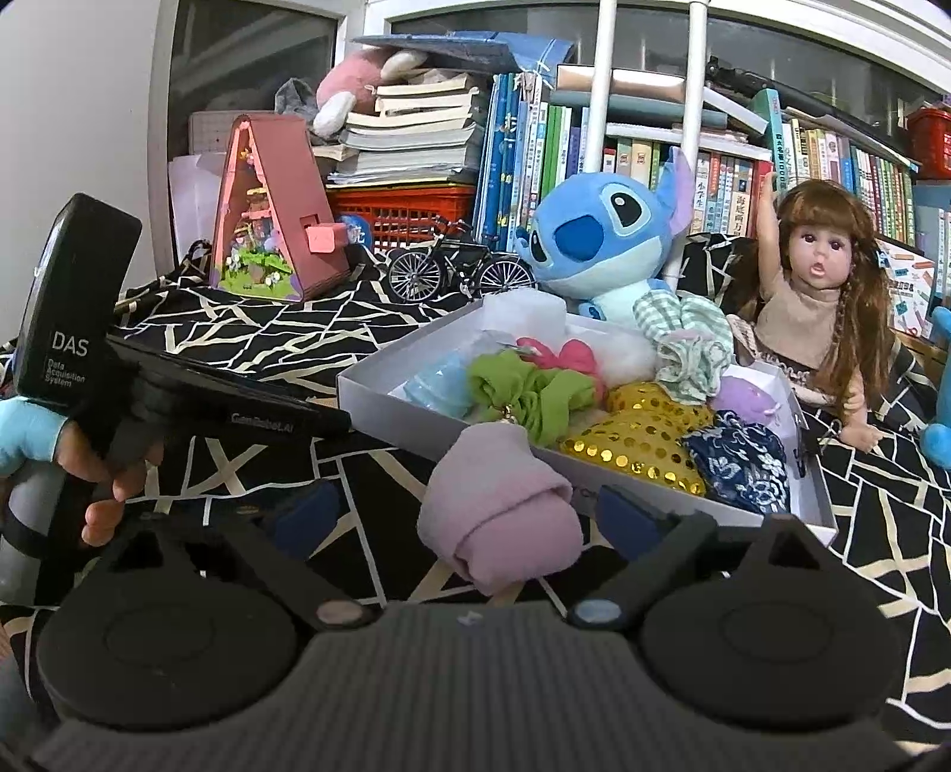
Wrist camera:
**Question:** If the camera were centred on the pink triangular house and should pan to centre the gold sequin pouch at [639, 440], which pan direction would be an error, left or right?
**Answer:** left

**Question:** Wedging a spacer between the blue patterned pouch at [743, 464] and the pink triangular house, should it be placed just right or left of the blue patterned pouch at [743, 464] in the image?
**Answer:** left

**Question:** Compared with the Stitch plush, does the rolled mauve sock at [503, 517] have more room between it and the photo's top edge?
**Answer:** yes

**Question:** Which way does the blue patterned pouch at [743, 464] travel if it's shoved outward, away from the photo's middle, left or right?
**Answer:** right

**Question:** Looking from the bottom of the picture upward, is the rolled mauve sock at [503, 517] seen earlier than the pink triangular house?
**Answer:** yes

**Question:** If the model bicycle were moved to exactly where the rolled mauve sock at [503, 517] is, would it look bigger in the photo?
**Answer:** yes

